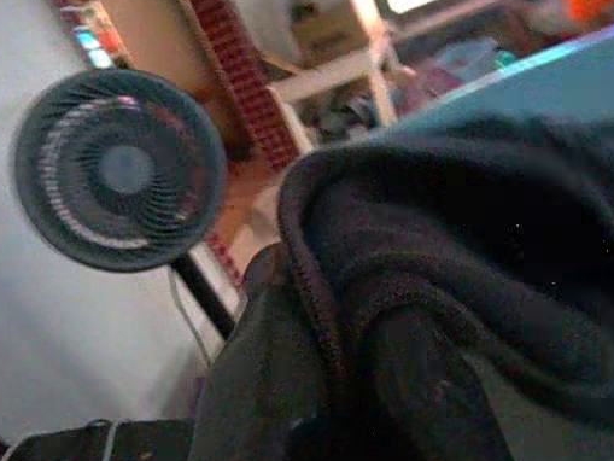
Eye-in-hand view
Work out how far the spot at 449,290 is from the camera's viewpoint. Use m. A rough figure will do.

0.08 m

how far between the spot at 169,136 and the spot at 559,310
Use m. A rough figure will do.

0.62 m

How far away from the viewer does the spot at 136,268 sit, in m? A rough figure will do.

0.65 m

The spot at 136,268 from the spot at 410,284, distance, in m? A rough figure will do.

0.63 m

